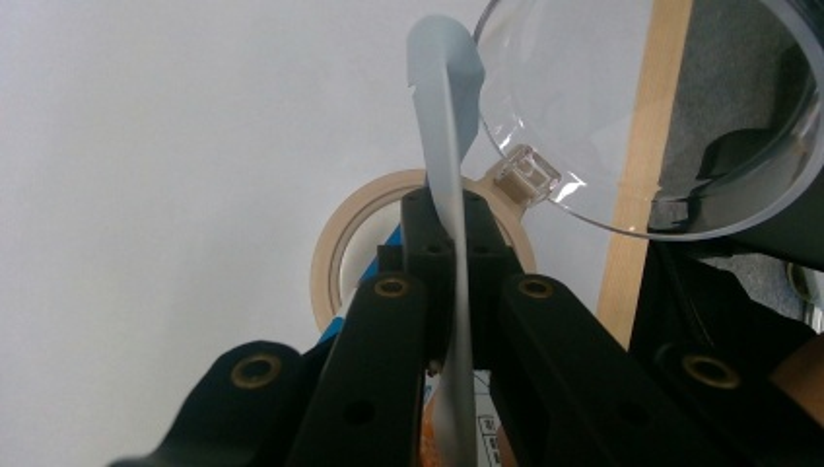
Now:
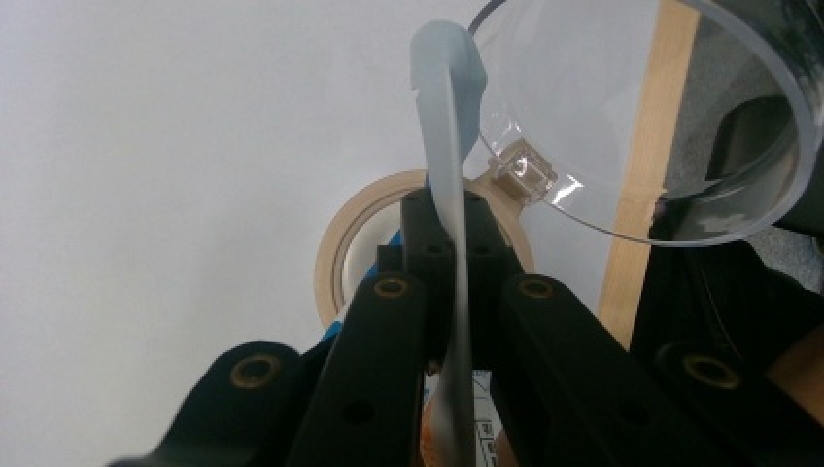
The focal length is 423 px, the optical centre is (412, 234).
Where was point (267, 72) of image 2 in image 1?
[265, 84]
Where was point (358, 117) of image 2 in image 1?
[354, 131]
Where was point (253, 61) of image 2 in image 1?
[252, 73]
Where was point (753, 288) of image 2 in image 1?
[740, 317]
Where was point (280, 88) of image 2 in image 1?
[278, 100]
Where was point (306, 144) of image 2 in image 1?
[301, 156]
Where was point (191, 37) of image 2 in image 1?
[190, 48]
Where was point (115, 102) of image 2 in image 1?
[108, 107]
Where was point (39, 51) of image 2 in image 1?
[34, 54]
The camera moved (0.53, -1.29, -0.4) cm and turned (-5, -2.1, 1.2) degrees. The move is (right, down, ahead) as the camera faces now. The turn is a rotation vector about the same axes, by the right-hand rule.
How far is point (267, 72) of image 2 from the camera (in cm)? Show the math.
In image 1: (265, 84)
Lens distortion: small
Without the rotation = (265, 84) rotated by (5, 2.1, -1.2) degrees = (274, 46)
Shift in y = 46 - 72 = -26 px
Pixels from centre = 46 - 234 = -188 px
Depth = (focal length · move down - pixels from centre · move ahead) / shift = (423 · (-1.29) - (-188) · (-0.4)) / (-26) = (-545.67 - 75.2) / (-26) = -620.87 / (-26) = 23.9 cm
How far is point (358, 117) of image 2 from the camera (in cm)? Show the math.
In image 1: (354, 131)
Lens distortion: small
Without the rotation = (354, 131) rotated by (5, 2.1, -1.2) degrees = (366, 93)
Shift in y = 93 - 117 = -24 px
Pixels from centre = 93 - 234 = -141 px
Depth = (focal length · move down - pixels from centre · move ahead) / shift = (423 · (-1.29) - (-141) · (-0.4)) / (-24) = (-545.67 - 56.4) / (-24) = -602.07 / (-24) = 25.1 cm
